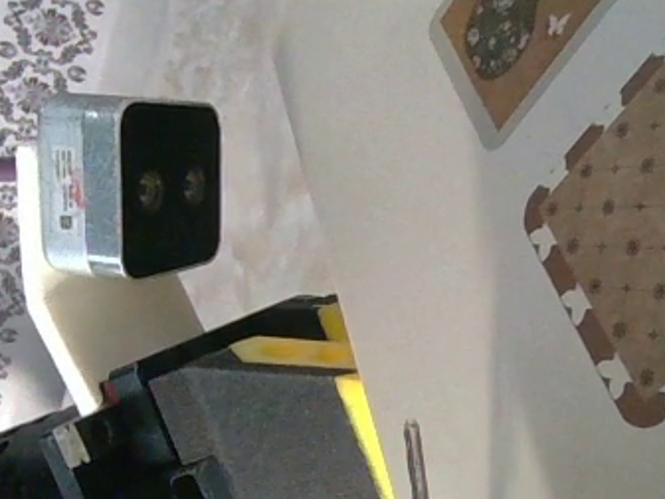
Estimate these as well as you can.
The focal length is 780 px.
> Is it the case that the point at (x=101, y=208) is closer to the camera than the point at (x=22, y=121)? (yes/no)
Yes.
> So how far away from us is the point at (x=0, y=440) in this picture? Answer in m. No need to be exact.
0.23m.
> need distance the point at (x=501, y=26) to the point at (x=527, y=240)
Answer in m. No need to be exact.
0.04m.
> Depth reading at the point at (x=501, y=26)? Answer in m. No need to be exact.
0.12m.
